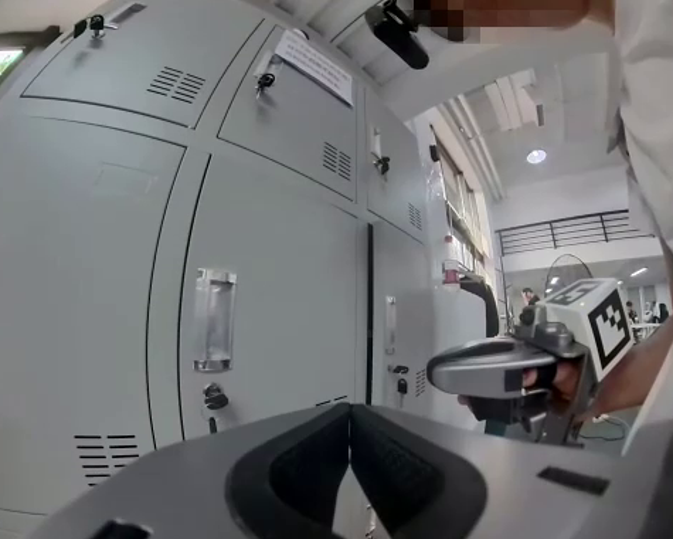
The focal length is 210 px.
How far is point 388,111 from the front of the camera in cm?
61.3

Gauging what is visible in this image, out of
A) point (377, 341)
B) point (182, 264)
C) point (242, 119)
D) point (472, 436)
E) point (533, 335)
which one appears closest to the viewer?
point (472, 436)

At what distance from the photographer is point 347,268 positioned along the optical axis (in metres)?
0.363

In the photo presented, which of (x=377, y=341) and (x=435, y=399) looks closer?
(x=377, y=341)

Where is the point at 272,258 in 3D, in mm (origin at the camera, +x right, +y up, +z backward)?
(-82, 15, -271)

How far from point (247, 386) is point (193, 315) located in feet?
0.328

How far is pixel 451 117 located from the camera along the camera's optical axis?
349.4 centimetres

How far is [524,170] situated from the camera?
14.285ft

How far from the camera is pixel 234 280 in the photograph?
9.13 inches

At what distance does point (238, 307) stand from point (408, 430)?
0.708 ft

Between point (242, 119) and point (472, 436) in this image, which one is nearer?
point (472, 436)

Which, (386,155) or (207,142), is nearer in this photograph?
(207,142)

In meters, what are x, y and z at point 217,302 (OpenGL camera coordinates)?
(-0.129, -0.033, -0.214)

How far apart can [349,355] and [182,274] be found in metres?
0.265

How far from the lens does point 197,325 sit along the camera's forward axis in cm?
19.4

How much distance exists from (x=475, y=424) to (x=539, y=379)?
0.856 metres

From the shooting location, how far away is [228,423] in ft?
0.614

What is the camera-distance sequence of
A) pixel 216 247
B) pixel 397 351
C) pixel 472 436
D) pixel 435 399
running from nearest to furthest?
pixel 472 436 < pixel 216 247 < pixel 397 351 < pixel 435 399

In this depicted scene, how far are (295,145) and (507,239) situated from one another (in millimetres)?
6521

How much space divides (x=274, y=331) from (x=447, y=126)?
4.879 metres

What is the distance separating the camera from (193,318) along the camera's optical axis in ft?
0.634

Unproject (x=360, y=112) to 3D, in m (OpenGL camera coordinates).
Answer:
(0.056, 0.398, -0.490)

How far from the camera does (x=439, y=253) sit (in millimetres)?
754
